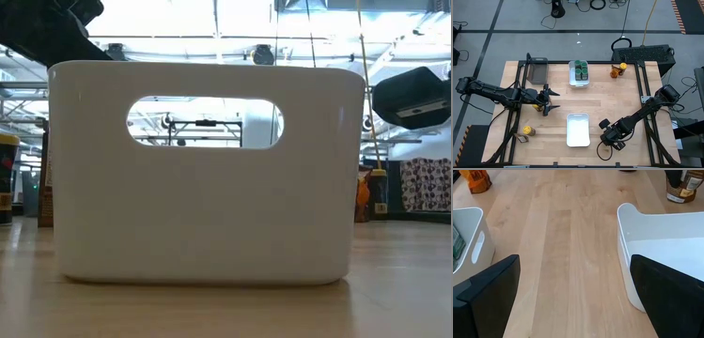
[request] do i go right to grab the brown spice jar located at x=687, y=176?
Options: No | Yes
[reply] Yes
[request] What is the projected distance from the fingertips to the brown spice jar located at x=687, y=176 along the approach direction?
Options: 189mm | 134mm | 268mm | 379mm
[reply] 268mm
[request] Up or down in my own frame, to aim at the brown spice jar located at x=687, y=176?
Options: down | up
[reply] up
